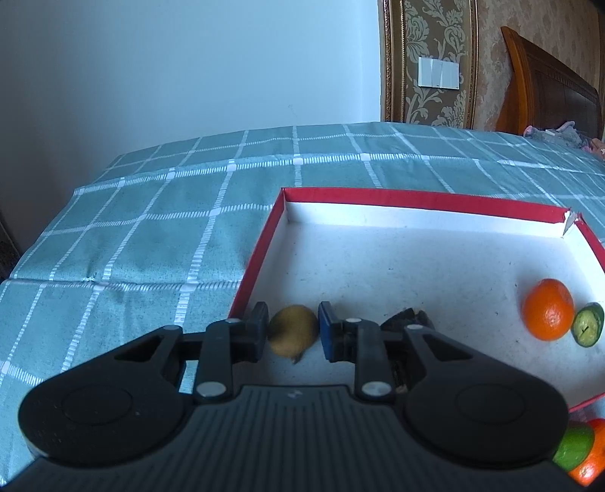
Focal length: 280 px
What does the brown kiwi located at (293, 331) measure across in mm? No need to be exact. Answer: The brown kiwi located at (293, 331) is roughly 26 mm across.
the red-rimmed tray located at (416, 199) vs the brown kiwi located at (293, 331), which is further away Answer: Of the red-rimmed tray located at (416, 199) and the brown kiwi located at (293, 331), the more remote from the camera is the red-rimmed tray.
